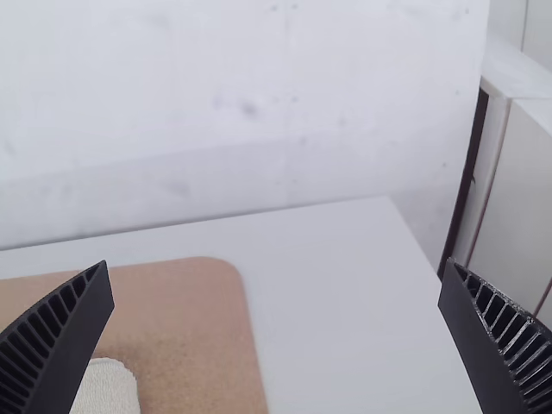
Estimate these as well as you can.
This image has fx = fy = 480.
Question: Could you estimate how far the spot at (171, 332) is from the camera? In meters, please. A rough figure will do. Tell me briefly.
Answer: 0.38 metres or so.

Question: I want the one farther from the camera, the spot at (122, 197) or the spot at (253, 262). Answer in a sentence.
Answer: My answer is the spot at (122, 197).

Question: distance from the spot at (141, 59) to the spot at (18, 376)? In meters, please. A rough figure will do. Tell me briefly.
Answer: Looks like 0.51 metres.

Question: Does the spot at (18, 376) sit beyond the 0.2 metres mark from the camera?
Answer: nope

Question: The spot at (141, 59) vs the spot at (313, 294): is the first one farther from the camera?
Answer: yep

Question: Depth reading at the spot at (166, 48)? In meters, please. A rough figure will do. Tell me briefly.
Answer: Somewhere near 0.53 metres.

